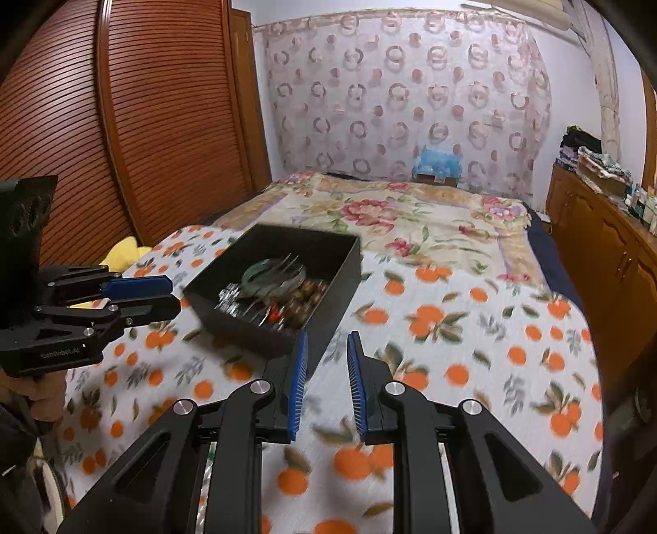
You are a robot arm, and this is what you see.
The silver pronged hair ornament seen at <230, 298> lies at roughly 10 in from the camera.
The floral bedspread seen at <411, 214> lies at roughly 40 in from the camera.
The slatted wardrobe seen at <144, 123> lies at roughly 25 in from the camera.
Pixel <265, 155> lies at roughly 81 in from the camera.
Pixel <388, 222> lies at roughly 38 in from the camera.
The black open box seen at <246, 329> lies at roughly 7 in from the camera.
